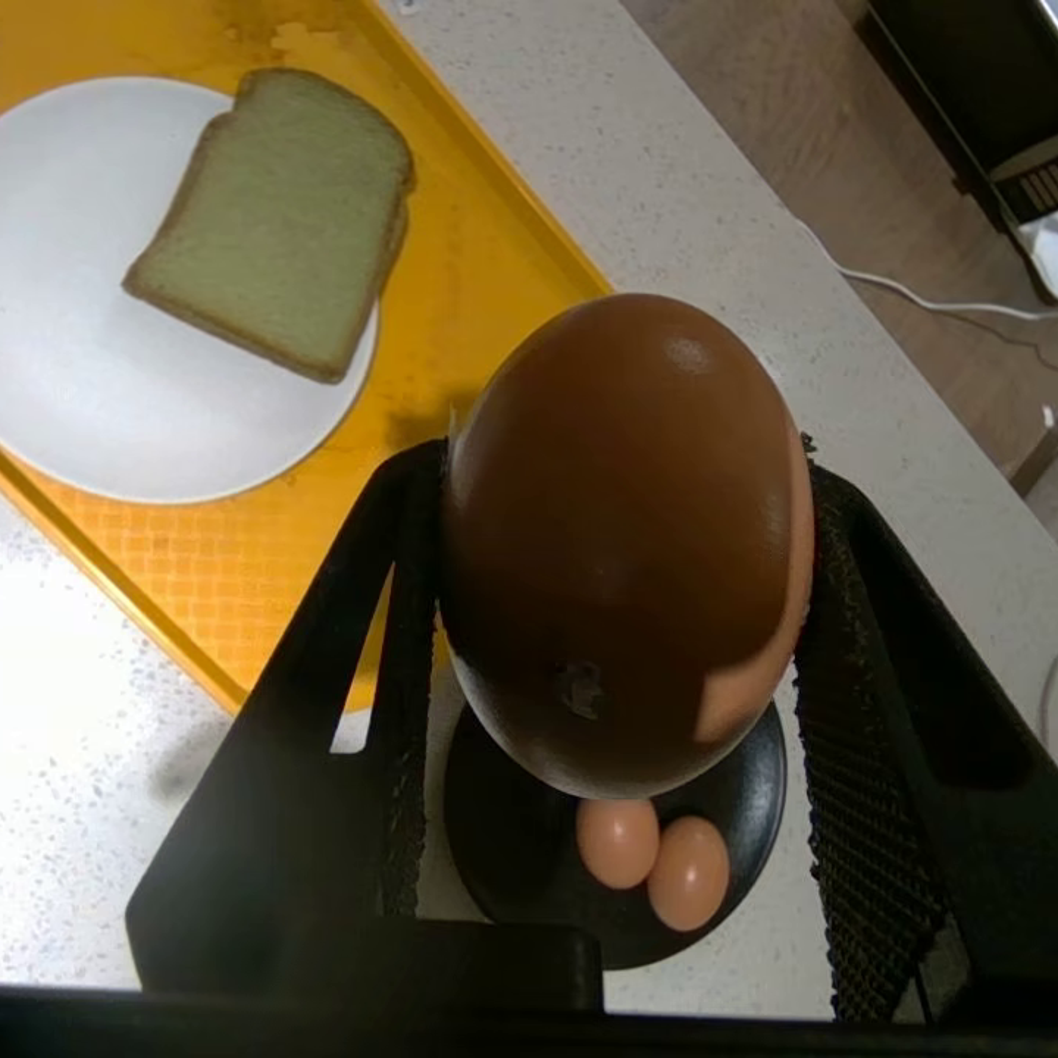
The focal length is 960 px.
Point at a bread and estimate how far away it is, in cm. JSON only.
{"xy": [279, 219], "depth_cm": 43.6}
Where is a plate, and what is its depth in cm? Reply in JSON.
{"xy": [50, 340], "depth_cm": 43.6}
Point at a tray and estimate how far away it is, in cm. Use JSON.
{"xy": [227, 565], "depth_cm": 45.6}
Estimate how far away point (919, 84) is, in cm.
143.6
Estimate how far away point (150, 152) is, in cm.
45.0
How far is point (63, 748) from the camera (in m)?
0.431
